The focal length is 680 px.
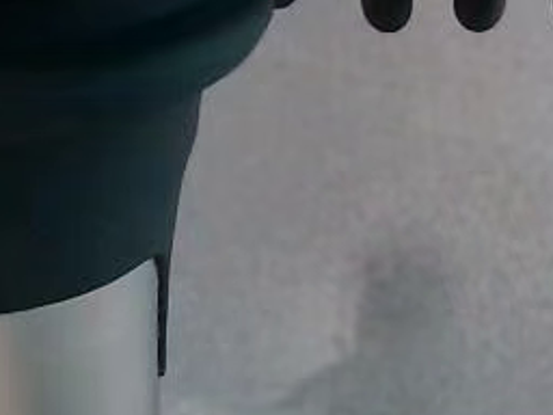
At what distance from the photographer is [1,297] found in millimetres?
96

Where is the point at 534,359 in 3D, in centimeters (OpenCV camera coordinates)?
(21.5, 12.8, 54.8)

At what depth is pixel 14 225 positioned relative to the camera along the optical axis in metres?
0.088

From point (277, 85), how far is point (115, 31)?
56.0 centimetres

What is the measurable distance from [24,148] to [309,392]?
50.7 centimetres

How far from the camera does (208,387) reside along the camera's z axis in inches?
22.34

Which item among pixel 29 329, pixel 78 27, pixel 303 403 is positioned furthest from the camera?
pixel 303 403

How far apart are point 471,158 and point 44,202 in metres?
0.548

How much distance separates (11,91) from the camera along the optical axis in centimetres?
7.3

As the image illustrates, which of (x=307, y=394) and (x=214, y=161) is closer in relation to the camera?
(x=307, y=394)

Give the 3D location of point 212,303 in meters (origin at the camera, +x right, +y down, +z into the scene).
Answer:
(-0.049, 0.078, 0.582)

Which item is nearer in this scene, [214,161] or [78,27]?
[78,27]

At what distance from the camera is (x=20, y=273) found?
0.309 feet

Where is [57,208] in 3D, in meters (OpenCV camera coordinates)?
(-0.025, 0.000, 0.088)

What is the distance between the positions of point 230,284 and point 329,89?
0.193m

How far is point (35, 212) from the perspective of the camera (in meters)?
0.087

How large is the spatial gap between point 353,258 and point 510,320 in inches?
5.67

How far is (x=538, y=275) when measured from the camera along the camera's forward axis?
1.847ft

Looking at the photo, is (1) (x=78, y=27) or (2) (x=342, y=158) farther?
(2) (x=342, y=158)

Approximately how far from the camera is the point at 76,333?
104 millimetres

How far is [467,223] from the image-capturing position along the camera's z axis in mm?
580

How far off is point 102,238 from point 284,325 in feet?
1.608

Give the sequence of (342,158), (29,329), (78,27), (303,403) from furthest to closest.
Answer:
1. (342,158)
2. (303,403)
3. (29,329)
4. (78,27)
